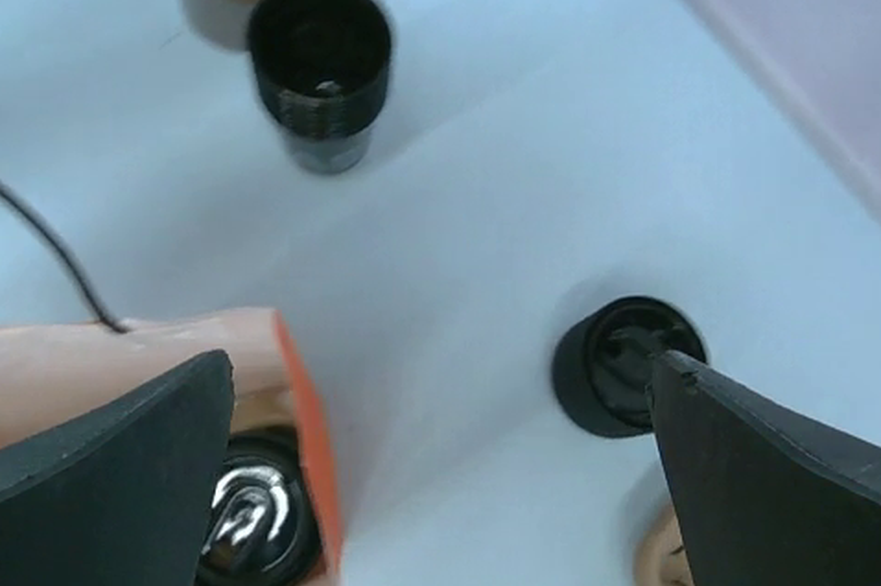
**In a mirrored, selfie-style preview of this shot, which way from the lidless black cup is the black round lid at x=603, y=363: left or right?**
left

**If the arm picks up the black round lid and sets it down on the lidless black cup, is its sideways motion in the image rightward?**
no

